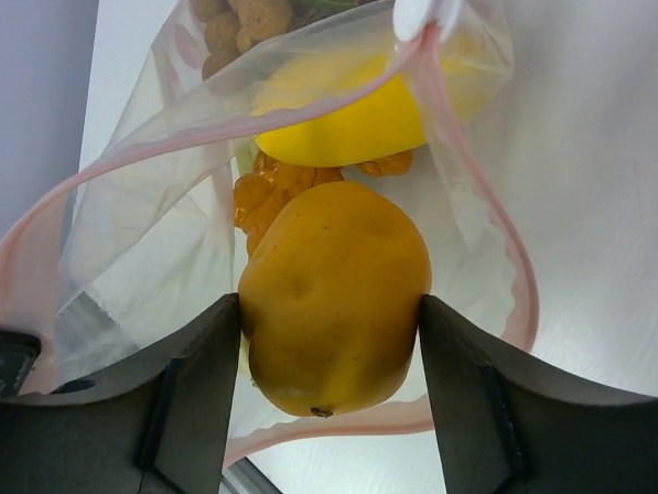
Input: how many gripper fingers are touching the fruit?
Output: two fingers
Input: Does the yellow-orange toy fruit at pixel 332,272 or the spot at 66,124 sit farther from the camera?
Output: That would be the spot at 66,124.
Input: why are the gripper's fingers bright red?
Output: they aren't red, the gripper's fingers are black or dark grey.
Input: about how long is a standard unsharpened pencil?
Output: it's about 19 centimetres long, or roughly seven and a half inches.
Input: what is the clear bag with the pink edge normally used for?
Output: it's normally used for holding and storing things like food.
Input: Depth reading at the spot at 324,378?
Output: I'd say 0.123 m.
